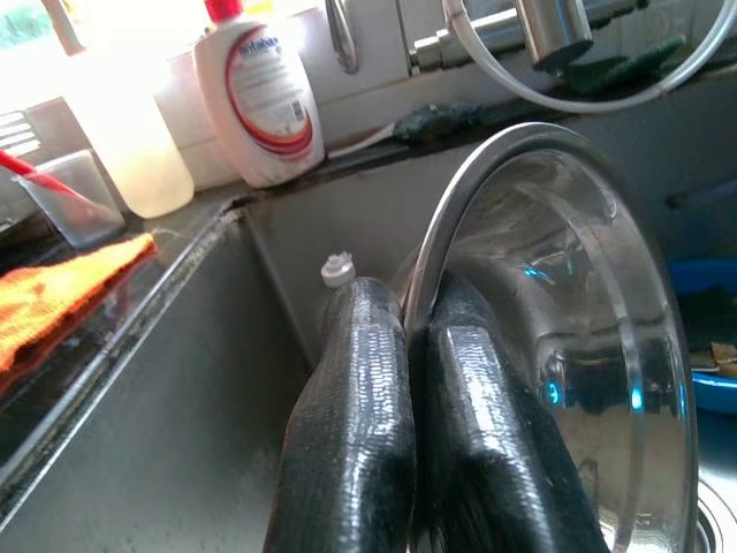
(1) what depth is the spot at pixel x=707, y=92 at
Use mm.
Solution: 357 mm.
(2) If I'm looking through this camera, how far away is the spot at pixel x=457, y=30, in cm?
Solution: 34.0 cm.
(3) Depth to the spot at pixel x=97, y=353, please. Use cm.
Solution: 22.7 cm.
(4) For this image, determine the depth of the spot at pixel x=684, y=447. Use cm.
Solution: 16.6 cm.
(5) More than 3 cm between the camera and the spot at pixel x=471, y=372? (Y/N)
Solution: Y.
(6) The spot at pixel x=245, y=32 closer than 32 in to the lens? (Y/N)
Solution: Y.
